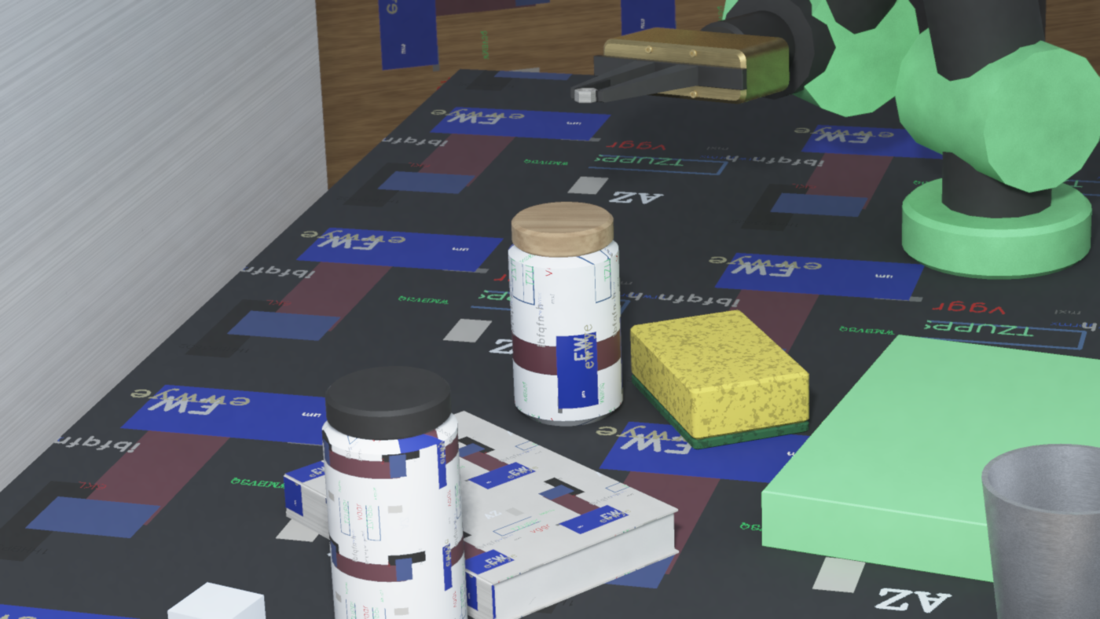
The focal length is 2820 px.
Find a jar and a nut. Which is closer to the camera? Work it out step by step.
Jar: pixel (394, 496), depth ≈ 132.7 cm
Nut: pixel (585, 95), depth ≈ 173.7 cm
Comparison: 132.7 < 173.7
Answer: jar
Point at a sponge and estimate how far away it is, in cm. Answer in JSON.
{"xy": [720, 379], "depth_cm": 162.8}
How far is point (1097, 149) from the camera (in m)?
2.120
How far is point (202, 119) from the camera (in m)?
2.193
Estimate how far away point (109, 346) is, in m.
2.055
